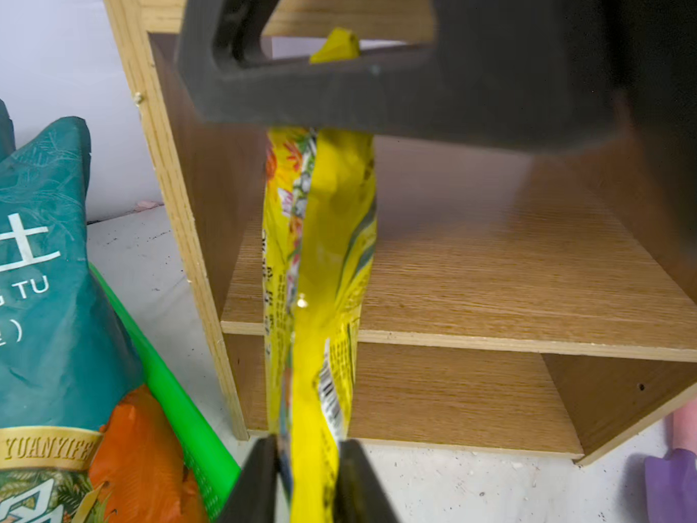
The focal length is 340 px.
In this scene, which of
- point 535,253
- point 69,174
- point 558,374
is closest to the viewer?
point 69,174

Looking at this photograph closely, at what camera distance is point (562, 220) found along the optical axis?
306mm

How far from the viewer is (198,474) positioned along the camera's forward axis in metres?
0.230

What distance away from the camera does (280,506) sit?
0.070 meters

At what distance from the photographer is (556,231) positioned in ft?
0.968

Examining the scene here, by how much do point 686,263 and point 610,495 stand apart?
0.206 meters

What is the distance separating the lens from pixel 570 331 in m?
0.225

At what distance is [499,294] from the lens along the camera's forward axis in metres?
0.240

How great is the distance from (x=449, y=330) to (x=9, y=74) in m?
0.543

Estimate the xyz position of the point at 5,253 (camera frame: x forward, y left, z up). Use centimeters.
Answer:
(17.3, 19.2, 0.4)

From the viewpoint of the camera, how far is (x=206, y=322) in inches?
7.96

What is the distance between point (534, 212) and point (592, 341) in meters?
0.122

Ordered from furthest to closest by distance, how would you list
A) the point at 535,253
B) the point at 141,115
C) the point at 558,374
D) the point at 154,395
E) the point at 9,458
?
1. the point at 558,374
2. the point at 535,253
3. the point at 154,395
4. the point at 9,458
5. the point at 141,115

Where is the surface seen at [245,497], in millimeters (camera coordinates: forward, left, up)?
(61, 19, -40)

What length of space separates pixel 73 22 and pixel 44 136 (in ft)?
0.882

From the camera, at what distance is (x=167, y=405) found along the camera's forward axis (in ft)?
0.794

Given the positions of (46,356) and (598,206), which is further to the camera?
(598,206)

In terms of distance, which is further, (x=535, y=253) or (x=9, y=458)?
(x=535, y=253)

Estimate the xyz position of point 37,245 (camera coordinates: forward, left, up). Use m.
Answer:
(0.183, 0.182, 0.009)

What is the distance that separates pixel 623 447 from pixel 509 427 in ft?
0.376

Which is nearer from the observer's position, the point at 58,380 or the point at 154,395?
the point at 58,380

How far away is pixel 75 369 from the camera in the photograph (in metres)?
0.181

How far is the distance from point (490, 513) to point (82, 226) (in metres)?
0.376
